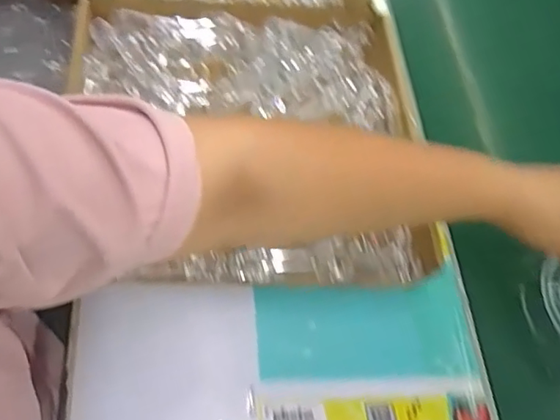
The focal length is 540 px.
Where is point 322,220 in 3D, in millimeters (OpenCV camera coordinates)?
(26, 4, 375)

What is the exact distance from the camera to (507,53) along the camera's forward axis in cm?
152.0

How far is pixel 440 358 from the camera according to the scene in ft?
1.601

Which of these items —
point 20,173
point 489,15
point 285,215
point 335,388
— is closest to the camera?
point 20,173

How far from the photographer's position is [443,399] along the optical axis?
479 millimetres

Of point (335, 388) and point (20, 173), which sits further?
point (335, 388)

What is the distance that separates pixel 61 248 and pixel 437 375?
335 mm

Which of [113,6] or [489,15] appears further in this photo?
[489,15]

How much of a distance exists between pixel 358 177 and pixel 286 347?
179 millimetres

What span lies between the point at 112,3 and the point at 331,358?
38.0 centimetres

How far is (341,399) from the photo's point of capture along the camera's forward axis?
466 mm

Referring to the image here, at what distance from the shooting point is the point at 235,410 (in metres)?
0.454

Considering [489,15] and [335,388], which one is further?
[489,15]

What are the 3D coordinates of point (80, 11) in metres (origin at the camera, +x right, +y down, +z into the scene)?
(-0.198, -0.197, 0.491)

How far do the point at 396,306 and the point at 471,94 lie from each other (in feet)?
4.211

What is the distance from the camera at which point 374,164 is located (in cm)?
36.4

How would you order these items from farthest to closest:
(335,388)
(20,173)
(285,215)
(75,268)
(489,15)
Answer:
(489,15), (335,388), (285,215), (75,268), (20,173)

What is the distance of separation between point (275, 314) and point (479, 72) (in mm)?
1329

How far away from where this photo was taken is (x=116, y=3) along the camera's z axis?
0.500 metres

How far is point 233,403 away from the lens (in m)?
0.457

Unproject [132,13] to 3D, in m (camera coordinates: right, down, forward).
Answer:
(-0.149, -0.198, 0.506)

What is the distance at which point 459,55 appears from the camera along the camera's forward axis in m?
1.597

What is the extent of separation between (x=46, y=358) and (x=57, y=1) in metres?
0.558
